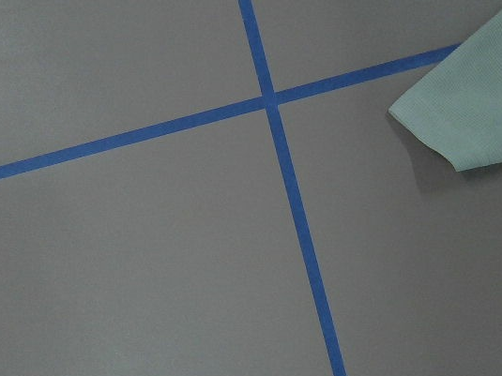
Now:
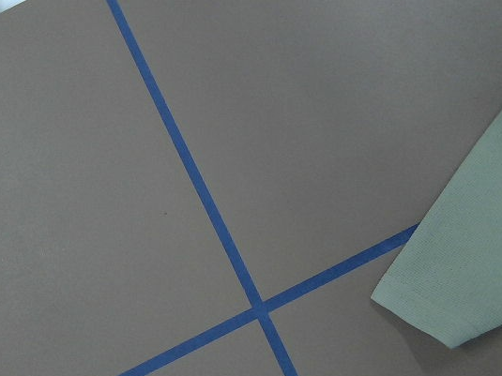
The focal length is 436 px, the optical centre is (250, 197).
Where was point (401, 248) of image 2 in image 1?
[433, 66]
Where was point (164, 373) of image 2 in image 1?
[161, 143]
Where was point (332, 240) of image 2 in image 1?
[364, 42]
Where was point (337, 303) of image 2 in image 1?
[352, 108]
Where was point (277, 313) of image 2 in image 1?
[286, 107]
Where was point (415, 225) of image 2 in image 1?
[456, 45]
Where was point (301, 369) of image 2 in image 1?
[299, 166]
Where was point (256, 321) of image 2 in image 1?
[263, 110]
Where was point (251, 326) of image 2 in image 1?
[256, 114]
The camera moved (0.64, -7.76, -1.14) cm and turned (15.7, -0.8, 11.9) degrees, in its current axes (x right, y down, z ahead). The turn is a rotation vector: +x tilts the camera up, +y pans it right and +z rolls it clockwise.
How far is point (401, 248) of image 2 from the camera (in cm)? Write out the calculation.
In image 1: (433, 66)
Lens distortion: small
Without the rotation = (433, 66) rotated by (-15.7, 0.8, -11.9) degrees = (413, 155)
Disparity in y = 155 − 248 = -93 px
Pixels from centre = 155 − 197 = -42 px
Depth = (focal length × move down − pixels from centre × move ahead) / disparity = (436 × (-7.76) − (-42) × (-1.14)) / (-93) = (-3383.36 − 47.88) / (-93) = -3431.24 / (-93) = 36.9 cm
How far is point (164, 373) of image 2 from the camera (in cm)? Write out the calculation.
In image 1: (161, 143)
Lens distortion: small
Without the rotation = (161, 143) rotated by (-15.7, 0.8, -11.9) degrees = (170, 282)
Disparity in y = 282 − 373 = -91 px
Pixels from centre = 282 − 197 = 85 px
Depth = (focal length × move down − pixels from centre × move ahead) / disparity = (436 × (-7.76) − 85 × (-1.14)) / (-91) = (-3383.36 − (-96.9)) / (-91) = -3286.46 / (-91) = 36.1 cm
